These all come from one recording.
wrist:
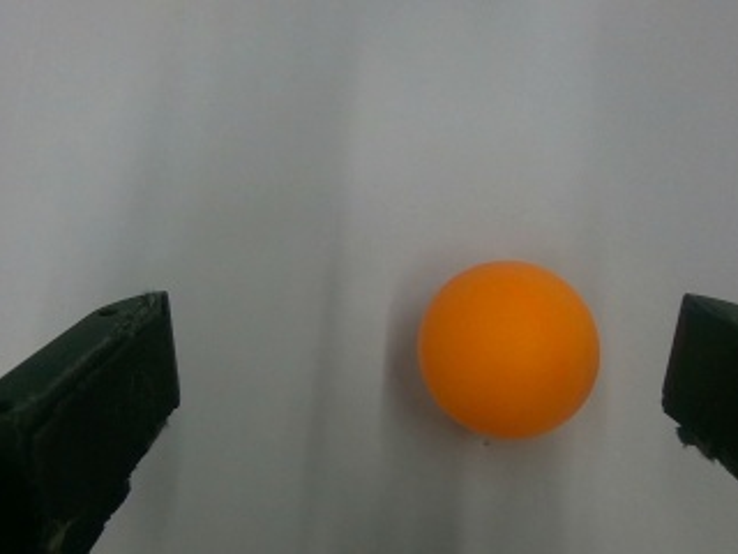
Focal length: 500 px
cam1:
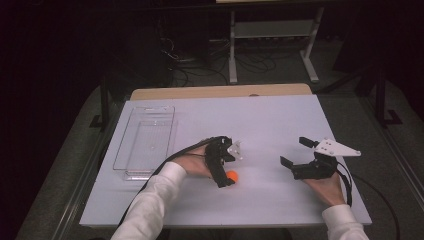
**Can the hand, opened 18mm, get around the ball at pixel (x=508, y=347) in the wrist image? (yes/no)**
No

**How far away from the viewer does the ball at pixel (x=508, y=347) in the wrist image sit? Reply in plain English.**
It's 104mm away.

